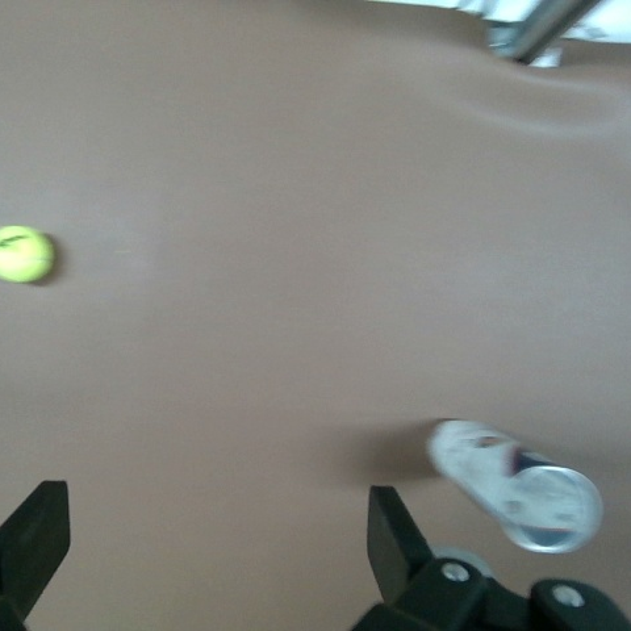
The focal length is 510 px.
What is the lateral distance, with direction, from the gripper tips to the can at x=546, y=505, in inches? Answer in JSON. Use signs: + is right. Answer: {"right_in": 10.6}
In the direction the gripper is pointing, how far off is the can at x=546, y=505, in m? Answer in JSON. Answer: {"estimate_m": 0.272}
